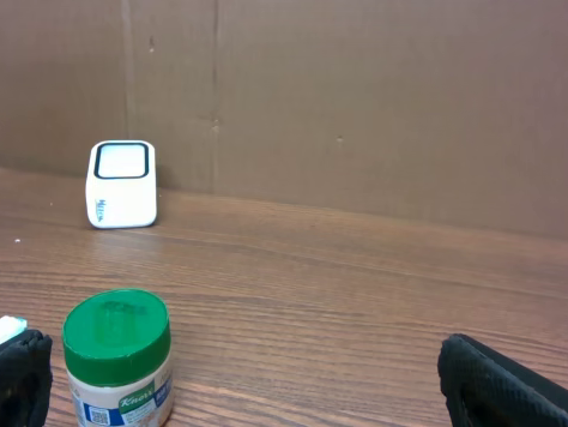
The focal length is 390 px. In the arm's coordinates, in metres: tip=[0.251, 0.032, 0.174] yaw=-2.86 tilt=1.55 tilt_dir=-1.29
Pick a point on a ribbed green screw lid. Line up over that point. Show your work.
Ribbed green screw lid: pixel (118, 324)
Where the gripper would land: below the picture
Gap right in the picture ≈ -0.081 m
Gap up in the picture ≈ 0.119 m
Picture right, in the arm's axes = (cos(yaw), sin(yaw)) = (cos(-2.86), sin(-2.86)) = (-0.961, -0.278)
Picture up, in the arm's axes = (-sin(yaw), cos(yaw)) = (0.278, -0.961)
Move = gap right · picture right + gap up · picture up = -0.081 · (-0.961, -0.278) + 0.119 · (0.278, -0.961) = (0.111, -0.092) m
Target = tip + move = (0.251, 0.032) + (0.111, -0.092) = (0.362, -0.060) m
Distance to move = √(0.111² + (-0.092)²) = 0.144 m
Lined up before the move (within 0.02 m)? 0.144 ≥ 0.02, so no
